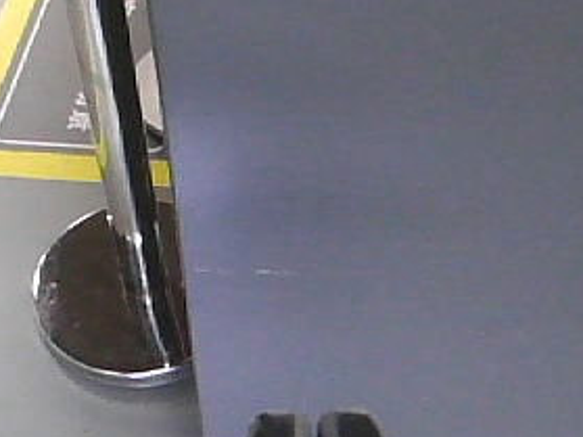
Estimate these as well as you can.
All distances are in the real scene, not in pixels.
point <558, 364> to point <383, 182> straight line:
9.4 in
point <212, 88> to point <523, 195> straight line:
8.3 in
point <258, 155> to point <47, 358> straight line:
32.3 in
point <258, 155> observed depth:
25.9 in
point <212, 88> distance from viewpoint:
24.4 in
